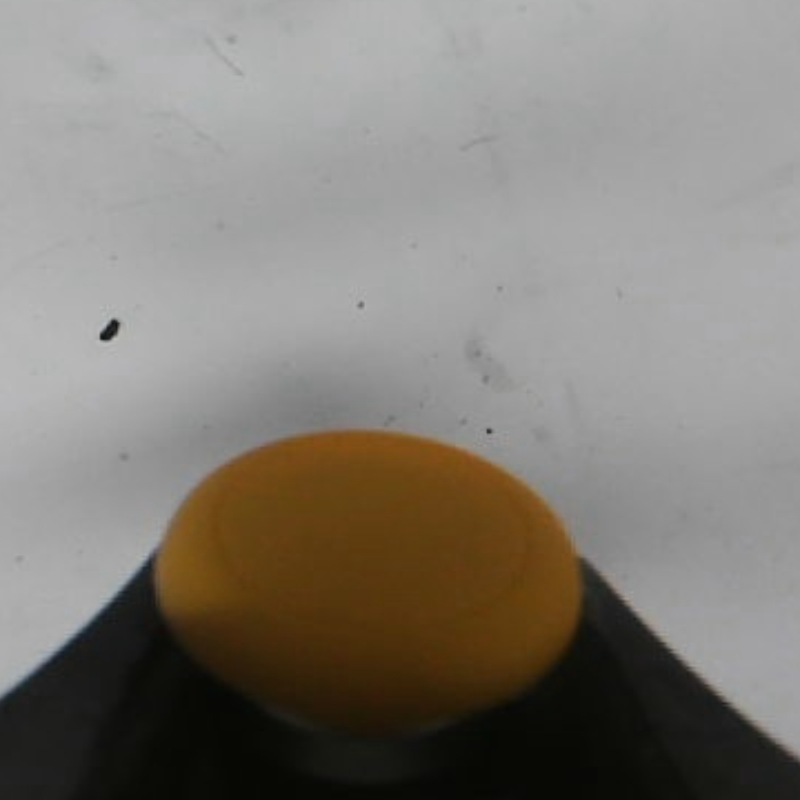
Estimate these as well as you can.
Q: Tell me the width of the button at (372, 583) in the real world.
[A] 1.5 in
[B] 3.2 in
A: A
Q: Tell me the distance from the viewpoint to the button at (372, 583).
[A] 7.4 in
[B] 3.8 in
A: B
